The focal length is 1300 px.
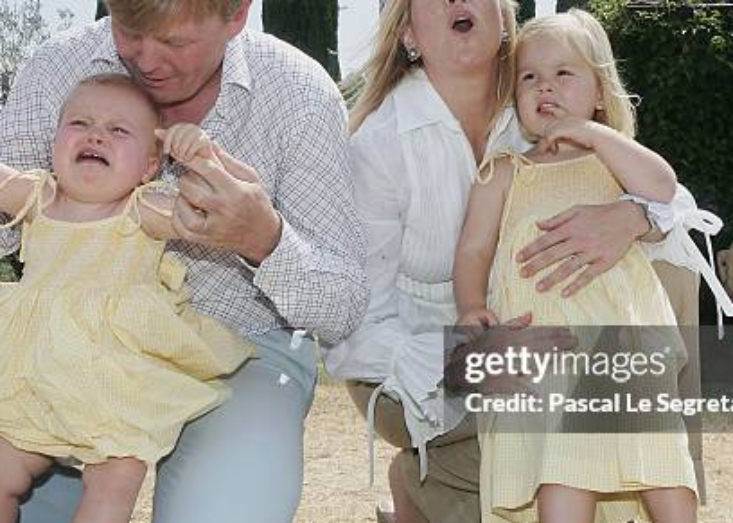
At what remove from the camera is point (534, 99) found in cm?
301

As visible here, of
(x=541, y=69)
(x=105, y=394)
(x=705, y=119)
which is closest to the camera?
(x=105, y=394)

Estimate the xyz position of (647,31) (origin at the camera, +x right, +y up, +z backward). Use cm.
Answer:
(176, 144, -815)

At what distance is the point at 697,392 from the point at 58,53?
1686mm

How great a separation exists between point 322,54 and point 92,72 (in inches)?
434

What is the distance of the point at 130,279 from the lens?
2.63 meters

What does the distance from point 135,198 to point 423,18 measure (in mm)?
959

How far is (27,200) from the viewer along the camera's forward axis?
267cm

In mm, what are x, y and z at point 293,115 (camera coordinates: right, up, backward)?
(-162, 323, -2877)

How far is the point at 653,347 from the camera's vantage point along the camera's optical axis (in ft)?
9.13

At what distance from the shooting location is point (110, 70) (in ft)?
9.64

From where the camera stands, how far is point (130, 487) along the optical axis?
250cm

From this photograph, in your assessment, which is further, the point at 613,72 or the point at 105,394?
the point at 613,72

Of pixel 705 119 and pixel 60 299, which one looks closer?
pixel 60 299

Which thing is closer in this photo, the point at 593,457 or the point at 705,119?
the point at 593,457

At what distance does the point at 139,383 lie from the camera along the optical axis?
2527 millimetres

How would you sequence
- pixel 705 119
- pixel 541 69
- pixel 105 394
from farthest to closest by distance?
pixel 705 119 → pixel 541 69 → pixel 105 394

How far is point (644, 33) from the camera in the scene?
8.16 meters

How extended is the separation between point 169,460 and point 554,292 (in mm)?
906

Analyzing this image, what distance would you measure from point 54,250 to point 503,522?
1121mm

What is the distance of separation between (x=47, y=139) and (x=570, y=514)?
55.6 inches

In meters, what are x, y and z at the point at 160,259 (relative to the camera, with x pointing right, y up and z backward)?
(-0.43, 0.00, -2.72)

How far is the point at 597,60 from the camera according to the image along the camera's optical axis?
3.00 metres
